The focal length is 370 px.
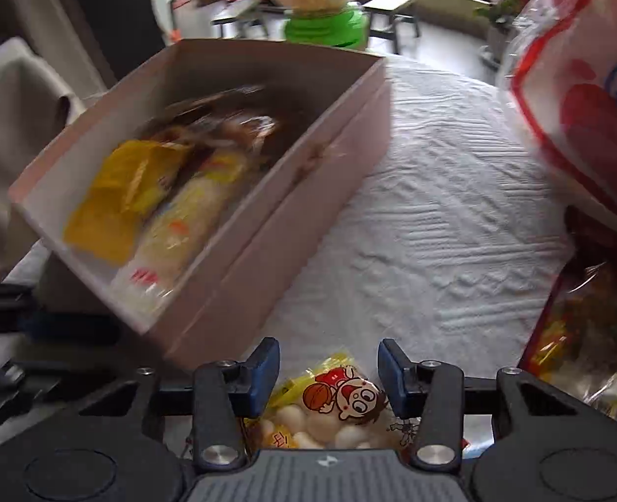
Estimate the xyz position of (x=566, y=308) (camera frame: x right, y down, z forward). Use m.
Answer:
(0.132, 0.029, 0.154)

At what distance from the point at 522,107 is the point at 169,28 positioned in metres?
1.47

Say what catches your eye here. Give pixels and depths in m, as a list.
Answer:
- cartoon-boy snack packet (338, 405): 0.116 m

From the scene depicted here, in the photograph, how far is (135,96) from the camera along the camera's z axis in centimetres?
26.2

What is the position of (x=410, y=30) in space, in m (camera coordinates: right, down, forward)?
(0.476, -1.065, 1.493)

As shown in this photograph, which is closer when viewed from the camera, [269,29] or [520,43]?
[520,43]

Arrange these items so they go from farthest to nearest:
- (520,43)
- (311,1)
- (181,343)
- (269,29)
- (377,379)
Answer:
(269,29)
(311,1)
(520,43)
(377,379)
(181,343)

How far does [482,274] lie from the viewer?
0.592ft

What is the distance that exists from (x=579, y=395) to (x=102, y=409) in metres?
0.19

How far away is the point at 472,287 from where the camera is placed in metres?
0.18

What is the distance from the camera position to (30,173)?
0.21 m

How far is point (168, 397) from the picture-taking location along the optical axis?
8.2 cm

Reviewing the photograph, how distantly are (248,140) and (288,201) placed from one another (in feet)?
0.26

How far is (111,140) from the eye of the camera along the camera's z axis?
0.860ft

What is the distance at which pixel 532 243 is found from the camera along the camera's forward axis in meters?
0.18

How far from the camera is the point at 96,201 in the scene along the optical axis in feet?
0.71

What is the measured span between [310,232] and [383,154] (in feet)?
0.28

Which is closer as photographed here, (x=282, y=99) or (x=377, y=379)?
(x=377, y=379)
